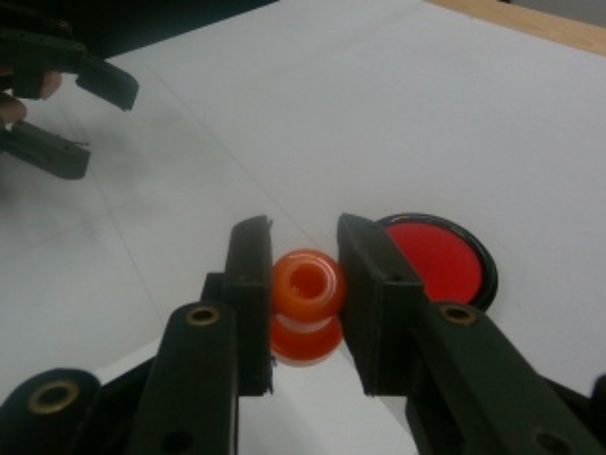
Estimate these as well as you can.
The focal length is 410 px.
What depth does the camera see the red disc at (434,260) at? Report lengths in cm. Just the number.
20.2
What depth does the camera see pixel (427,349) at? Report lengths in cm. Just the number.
7.0
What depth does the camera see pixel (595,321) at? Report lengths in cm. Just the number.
19.0
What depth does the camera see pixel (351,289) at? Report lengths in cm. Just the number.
9.1
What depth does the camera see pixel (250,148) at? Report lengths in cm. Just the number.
29.7
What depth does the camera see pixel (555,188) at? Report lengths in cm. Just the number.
24.8
